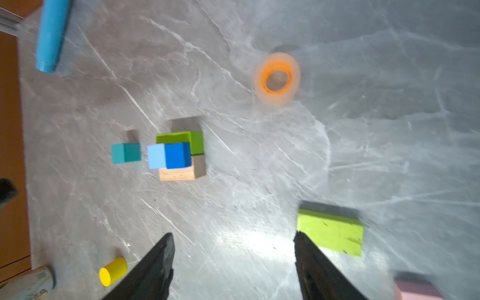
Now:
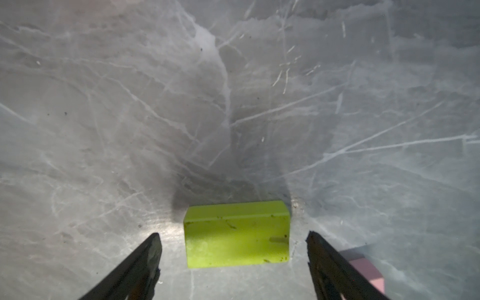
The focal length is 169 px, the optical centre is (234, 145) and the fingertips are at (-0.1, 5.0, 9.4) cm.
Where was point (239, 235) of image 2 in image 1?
[329, 230]
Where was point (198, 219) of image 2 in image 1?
[305, 215]
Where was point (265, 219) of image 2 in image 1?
[346, 225]
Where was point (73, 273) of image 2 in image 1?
[233, 227]
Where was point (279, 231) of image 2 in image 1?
[354, 235]
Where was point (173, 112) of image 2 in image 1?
[297, 158]
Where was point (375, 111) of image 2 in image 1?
[437, 176]
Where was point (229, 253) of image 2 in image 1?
[321, 239]
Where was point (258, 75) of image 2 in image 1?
[348, 145]
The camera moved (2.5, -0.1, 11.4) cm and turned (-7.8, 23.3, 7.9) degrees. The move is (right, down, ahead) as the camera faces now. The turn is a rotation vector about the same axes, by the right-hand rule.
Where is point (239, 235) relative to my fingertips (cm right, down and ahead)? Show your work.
Match in image 1: (329, 230)
Lens distortion: small
Without the rotation = (329, 230) rotated by (7.8, -23.3, -7.9) degrees = (257, 187)
Parallax in y = 187 − 235 = -48 px
Pixels from centre = 187 − 145 = 42 px
Depth = (focal length × move down − pixels from centre × move ahead) ÷ parallax = (169 × (-0.1) − 42 × 11.4) ÷ (-48) = (-16.9 − 478.8) ÷ (-48) = -495.7 ÷ (-48) = 10.3 cm
Right of the camera ≈ 0.3 cm
Down from the camera ≈ 5.1 cm
Offset = (right, down, depth) − fingertips = (0.3, 5.1, 10.3) − (-0.1, 5.0, 9.4) = (0.4, 0.1, 0.9) cm
Between the fingers? maybe
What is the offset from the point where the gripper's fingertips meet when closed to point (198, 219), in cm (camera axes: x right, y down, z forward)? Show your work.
Match in image 1: (305, 215)
Lens distortion: small
Without the rotation = (305, 215) rotated by (7.8, -23.3, -7.9) degrees = (238, 180)
Parallax in x = 238 − 198 = 40 px
Pixels from centre = 238 − 234 = 4 px
Depth = (focal length × move right − pixels from centre × move ahead) ÷ parallax = (169 × 2.5 − 4 × 11.4) ÷ 40 = (422.5 − 45.6) ÷ 40 = 376.9 ÷ 40 = 9.4 cm
Right of the camera ≈ -2.0 cm
Down from the camera ≈ 3.9 cm
Offset = (right, down, depth) − fingertips = (-2.0, 3.9, 9.4) − (-0.1, 5.0, 9.4) = (-1.9, -1.1, 0.0) cm
Between the fingers? maybe
